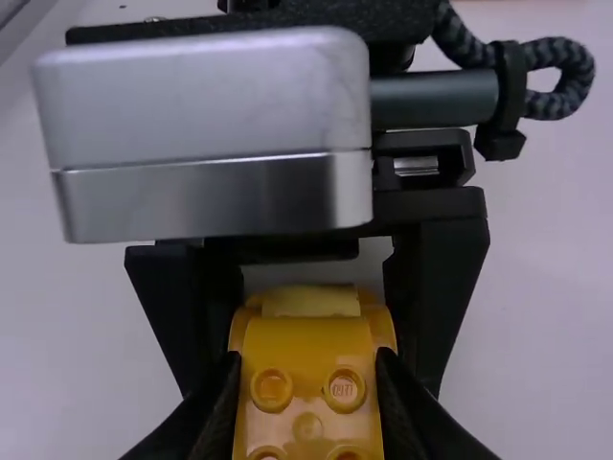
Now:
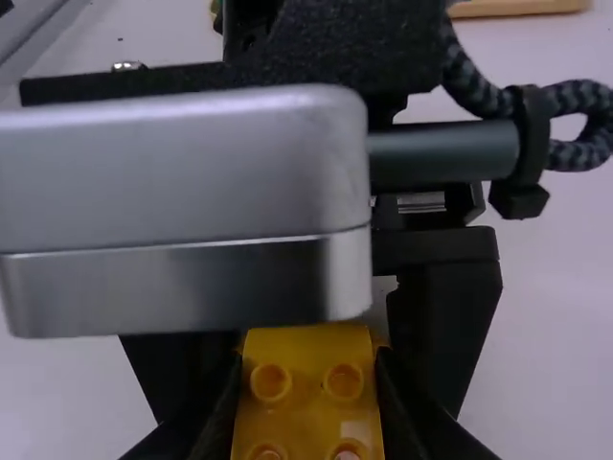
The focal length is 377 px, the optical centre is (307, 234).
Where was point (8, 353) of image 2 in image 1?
[37, 329]
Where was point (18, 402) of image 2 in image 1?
[53, 376]
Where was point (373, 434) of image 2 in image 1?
moved
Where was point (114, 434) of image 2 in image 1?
[149, 406]
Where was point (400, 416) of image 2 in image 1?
on the gripper
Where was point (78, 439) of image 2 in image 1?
[114, 410]
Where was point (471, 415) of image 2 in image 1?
[486, 389]
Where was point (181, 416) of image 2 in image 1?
on the gripper
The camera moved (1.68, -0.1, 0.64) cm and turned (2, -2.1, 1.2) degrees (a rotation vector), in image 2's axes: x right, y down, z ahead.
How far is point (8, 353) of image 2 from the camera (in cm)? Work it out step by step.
Same point in image 1: (37, 329)
Lens distortion: small
Without the rotation = (37, 329) rotated by (-2, 2.1, -1.2) degrees = (57, 346)
Shift in x = 57 - 8 = 49 px
Pixels from centre = 57 - 307 = -250 px
Depth = (focal length * move right - pixels from centre * move ahead) / shift = (377 * 1.68 - (-250) * 0.64) / 49 = (633.36 - (-160)) / 49 = 793.36 / 49 = 16.2 cm
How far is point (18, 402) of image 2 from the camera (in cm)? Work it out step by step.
Same point in image 1: (53, 376)
Lens distortion: small
Without the rotation = (53, 376) rotated by (-2, 2.1, -1.2) degrees = (72, 393)
Shift in x = 72 - 18 = 54 px
Pixels from centre = 72 - 307 = -235 px
Depth = (focal length * move right - pixels from centre * move ahead) / shift = (377 * 1.68 - (-235) * 0.64) / 54 = (633.36 - (-150.4)) / 54 = 783.76 / 54 = 14.5 cm
